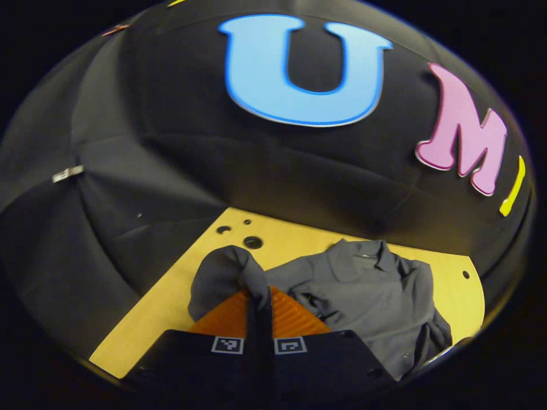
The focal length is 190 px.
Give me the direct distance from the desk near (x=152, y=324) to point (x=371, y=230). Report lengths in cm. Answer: Approximately 60.6 centimetres.
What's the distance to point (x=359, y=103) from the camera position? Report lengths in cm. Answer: 26.4 centimetres.
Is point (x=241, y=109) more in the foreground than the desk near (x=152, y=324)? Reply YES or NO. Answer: NO
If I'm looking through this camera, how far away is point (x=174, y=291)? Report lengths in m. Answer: Estimated at 0.301 metres.
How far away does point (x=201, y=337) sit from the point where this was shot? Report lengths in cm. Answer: It's 6.0 centimetres away.
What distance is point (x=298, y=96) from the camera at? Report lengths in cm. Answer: Around 28.6 centimetres.
